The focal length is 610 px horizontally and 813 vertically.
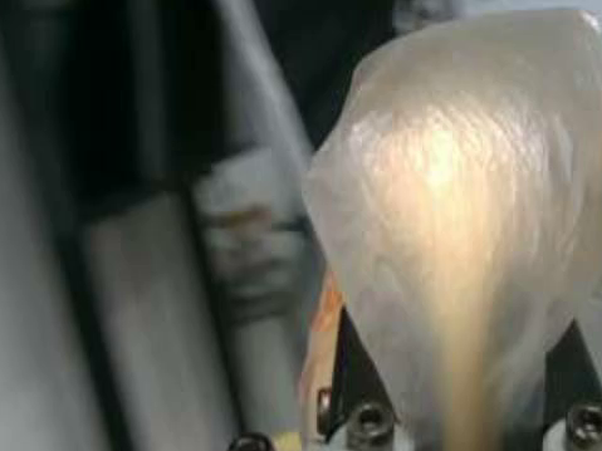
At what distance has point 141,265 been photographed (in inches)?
43.46

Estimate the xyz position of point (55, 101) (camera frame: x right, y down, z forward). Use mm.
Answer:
(-305, -117, 833)

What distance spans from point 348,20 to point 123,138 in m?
0.497

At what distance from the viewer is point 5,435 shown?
2.609 feet

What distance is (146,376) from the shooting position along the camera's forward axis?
3.456 ft

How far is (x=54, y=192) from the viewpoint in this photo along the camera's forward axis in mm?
828

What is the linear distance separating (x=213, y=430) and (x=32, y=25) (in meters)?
0.710

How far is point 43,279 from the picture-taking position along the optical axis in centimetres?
89.8

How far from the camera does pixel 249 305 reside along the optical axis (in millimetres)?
1778

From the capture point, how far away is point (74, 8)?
0.859 meters

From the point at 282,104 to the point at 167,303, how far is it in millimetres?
350

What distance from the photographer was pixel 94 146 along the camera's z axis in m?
0.881

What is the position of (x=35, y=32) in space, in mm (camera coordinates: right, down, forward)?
(-322, -178, 819)
